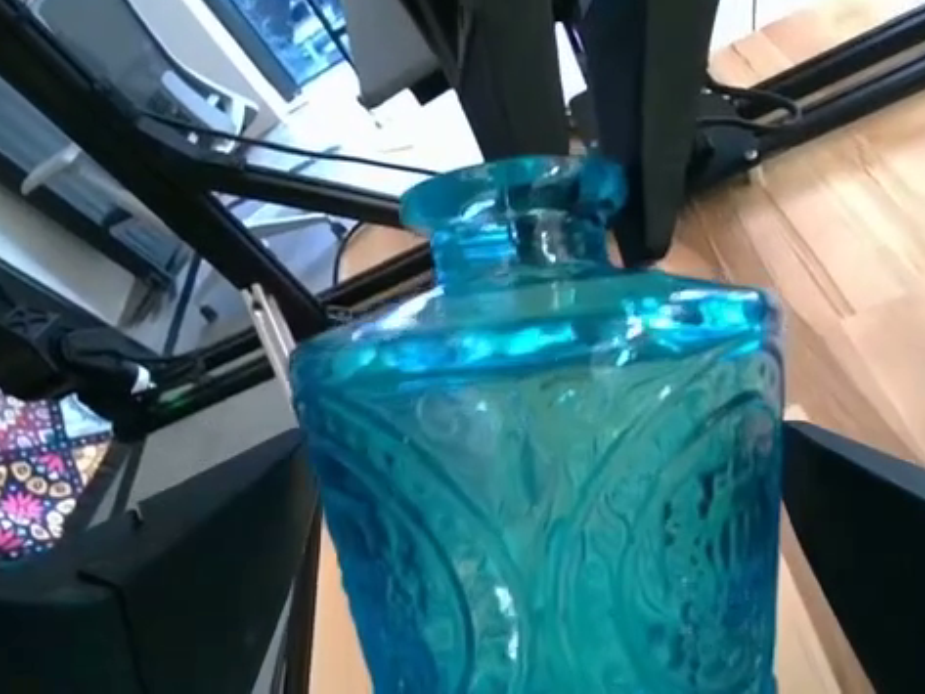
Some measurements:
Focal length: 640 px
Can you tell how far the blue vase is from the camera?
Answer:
I'd estimate 0.064 meters.
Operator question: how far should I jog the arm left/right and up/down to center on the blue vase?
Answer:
Slide 0.005 meters left and 0.026 meters up.
